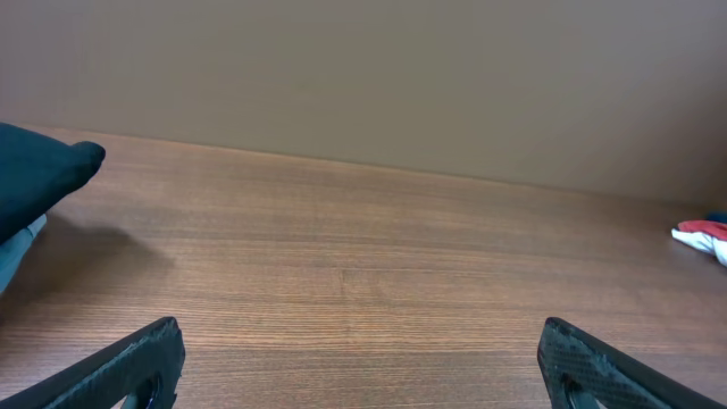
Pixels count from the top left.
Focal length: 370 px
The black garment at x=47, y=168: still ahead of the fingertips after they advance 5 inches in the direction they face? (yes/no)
Yes.

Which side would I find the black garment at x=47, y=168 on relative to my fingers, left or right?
left

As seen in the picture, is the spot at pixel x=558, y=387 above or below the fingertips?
Below.

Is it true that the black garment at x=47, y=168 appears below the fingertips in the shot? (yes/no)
No.

